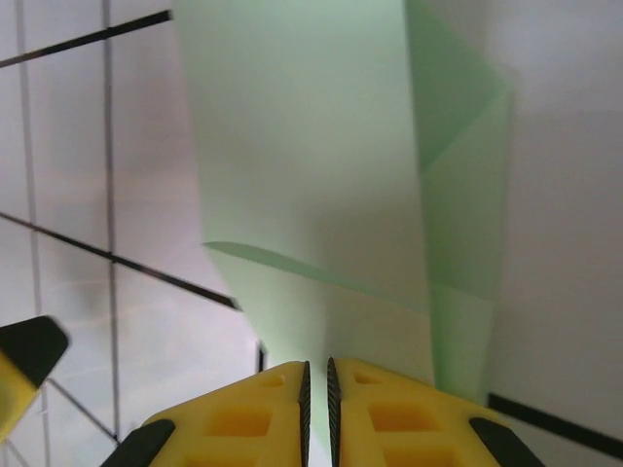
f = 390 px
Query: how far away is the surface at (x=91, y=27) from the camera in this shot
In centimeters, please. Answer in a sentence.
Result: From where the picture was taken, the surface at (x=91, y=27) is about 17.3 centimeters away.
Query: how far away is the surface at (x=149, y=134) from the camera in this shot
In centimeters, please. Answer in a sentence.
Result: From where the picture was taken, the surface at (x=149, y=134) is about 15.4 centimeters away.
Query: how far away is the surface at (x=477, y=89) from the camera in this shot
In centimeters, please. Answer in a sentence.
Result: From where the picture was taken, the surface at (x=477, y=89) is about 8.0 centimeters away.
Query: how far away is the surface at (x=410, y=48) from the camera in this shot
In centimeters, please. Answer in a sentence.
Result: From where the picture was taken, the surface at (x=410, y=48) is about 8.7 centimeters away.
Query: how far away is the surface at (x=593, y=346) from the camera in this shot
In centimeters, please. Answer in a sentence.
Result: From where the picture was taken, the surface at (x=593, y=346) is about 7.3 centimeters away.
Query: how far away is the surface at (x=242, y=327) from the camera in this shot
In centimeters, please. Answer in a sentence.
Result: From where the picture was taken, the surface at (x=242, y=327) is about 13.3 centimeters away.
